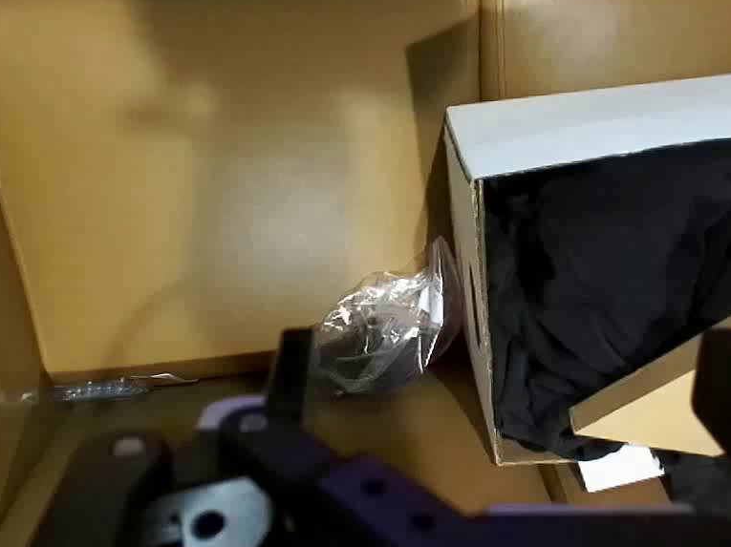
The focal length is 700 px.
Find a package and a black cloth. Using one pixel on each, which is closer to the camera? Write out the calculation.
Package: pixel (390, 326), depth ≈ 85.9 cm
Black cloth: pixel (640, 242), depth ≈ 55.6 cm
Depths: 55.6 < 85.9
Closer: black cloth
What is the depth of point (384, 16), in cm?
77.8
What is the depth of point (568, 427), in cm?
66.0
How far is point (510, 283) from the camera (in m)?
0.647
